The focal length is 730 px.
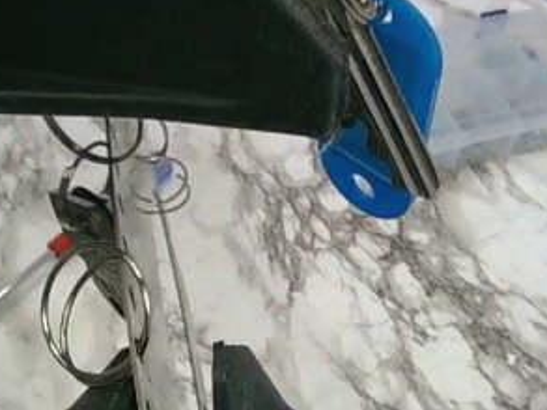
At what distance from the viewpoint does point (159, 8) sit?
0.103 m

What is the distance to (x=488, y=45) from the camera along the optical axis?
0.650 m

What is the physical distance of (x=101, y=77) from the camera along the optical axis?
108 millimetres

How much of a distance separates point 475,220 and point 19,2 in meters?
0.496

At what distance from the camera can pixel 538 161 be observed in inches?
24.23

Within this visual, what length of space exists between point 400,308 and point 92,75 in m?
0.417

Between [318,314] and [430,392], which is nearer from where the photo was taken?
[430,392]

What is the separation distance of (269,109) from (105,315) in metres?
0.395

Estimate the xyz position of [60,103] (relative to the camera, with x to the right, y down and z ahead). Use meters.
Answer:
(-0.032, -0.015, 0.108)

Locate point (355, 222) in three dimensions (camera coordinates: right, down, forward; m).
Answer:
(0.060, 0.014, 0.551)

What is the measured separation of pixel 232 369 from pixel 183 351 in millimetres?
349

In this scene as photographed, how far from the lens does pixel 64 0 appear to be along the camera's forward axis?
0.342ft

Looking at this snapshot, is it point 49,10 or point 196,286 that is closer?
point 49,10

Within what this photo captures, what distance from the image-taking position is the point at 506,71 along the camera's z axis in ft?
2.054

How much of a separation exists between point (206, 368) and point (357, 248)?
5.79 inches

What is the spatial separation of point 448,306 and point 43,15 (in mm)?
437

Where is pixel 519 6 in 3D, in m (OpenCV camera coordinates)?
(0.249, -0.200, 0.781)

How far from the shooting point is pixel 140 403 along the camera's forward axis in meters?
0.111

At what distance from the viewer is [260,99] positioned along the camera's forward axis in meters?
0.105

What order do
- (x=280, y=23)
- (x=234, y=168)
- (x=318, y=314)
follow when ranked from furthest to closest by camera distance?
(x=234, y=168) > (x=318, y=314) > (x=280, y=23)

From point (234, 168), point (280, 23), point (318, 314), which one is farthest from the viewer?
point (234, 168)

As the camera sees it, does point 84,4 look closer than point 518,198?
Yes

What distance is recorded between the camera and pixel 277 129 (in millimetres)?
107
